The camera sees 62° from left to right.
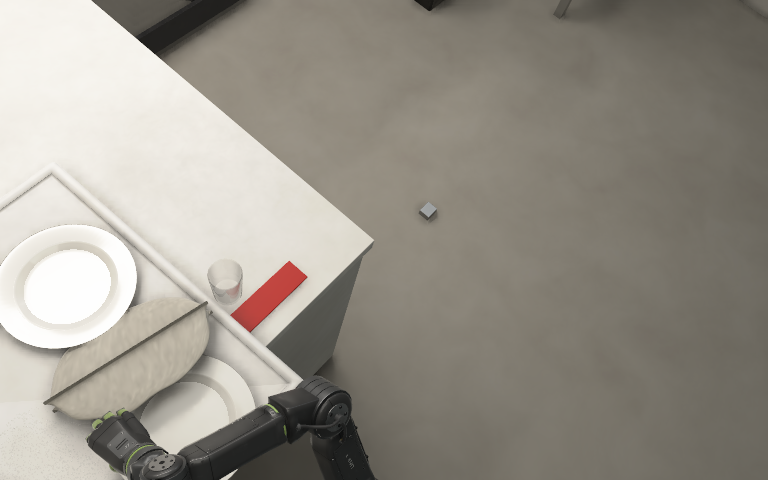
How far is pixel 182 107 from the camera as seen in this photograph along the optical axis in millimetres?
1624

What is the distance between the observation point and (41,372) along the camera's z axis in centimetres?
125.9

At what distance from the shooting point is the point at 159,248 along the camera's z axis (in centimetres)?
144.4

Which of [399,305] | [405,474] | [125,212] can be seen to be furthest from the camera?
[399,305]

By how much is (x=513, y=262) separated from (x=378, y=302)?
0.606 metres

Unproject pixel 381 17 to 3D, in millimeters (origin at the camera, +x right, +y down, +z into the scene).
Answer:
(-12, -1103, 3145)

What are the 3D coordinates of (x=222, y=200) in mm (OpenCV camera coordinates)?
(-388, -95, 1524)

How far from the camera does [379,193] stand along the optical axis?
2.686 m

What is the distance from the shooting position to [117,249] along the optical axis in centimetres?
137.8

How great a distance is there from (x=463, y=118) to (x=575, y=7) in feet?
3.473

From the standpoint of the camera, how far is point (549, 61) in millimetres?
3195

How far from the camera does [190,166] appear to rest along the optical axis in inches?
61.08

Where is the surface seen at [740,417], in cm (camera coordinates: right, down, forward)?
(139.9, 69.7, 249.1)

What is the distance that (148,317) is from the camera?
130.9 cm

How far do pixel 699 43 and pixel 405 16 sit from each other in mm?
1623

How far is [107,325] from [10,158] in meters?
0.511

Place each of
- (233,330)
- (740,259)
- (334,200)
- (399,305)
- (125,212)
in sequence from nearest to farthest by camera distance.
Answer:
(233,330) → (125,212) → (399,305) → (334,200) → (740,259)

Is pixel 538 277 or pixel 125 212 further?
pixel 538 277

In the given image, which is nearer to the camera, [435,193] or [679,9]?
[435,193]

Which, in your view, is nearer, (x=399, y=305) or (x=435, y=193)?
(x=399, y=305)

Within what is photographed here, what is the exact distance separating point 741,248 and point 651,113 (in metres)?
0.778

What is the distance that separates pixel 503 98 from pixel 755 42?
161.6 cm

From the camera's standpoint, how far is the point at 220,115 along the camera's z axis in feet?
5.354
